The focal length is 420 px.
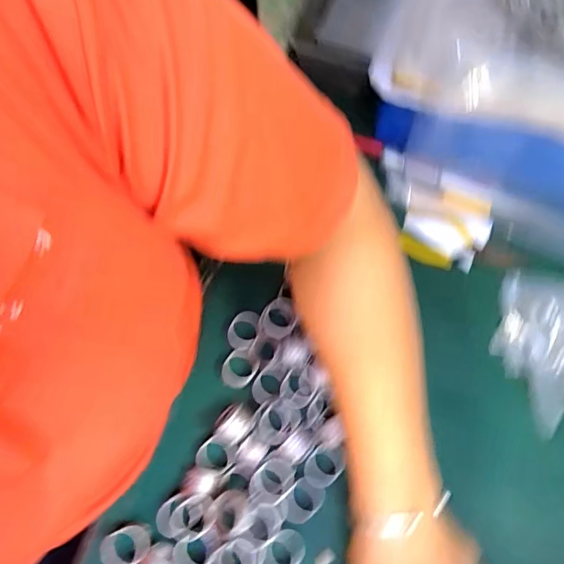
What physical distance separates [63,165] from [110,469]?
8.70 inches

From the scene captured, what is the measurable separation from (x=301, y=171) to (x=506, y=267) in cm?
28.1

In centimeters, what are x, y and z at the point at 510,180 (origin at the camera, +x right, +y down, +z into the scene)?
(20.9, -9.3, 38.5)

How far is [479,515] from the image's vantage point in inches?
14.17

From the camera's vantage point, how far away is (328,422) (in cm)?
32.5

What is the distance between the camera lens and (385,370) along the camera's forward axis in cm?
24.8

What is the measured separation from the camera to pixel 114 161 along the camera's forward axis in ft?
0.493

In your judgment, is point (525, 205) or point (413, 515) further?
point (525, 205)

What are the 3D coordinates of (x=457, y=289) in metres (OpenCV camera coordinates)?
(0.167, 0.007, 0.399)

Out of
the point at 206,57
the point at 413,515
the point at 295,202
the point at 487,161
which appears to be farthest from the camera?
the point at 487,161

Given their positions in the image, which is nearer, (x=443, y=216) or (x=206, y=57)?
(x=206, y=57)

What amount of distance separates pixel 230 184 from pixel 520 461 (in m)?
0.351

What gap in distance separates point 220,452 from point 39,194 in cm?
26.8

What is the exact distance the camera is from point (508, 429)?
0.372 metres

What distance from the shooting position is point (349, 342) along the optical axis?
252 millimetres

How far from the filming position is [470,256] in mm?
401

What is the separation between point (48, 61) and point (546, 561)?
458 mm

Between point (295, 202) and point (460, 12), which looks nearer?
point (295, 202)

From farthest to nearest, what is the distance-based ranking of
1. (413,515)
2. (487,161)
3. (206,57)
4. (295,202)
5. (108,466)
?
(487,161) → (108,466) → (413,515) → (295,202) → (206,57)

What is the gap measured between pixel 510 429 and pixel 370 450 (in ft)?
0.632

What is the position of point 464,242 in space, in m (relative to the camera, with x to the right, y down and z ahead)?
(0.175, -0.037, 0.402)

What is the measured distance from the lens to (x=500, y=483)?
364 mm

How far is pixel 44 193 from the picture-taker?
0.143 meters
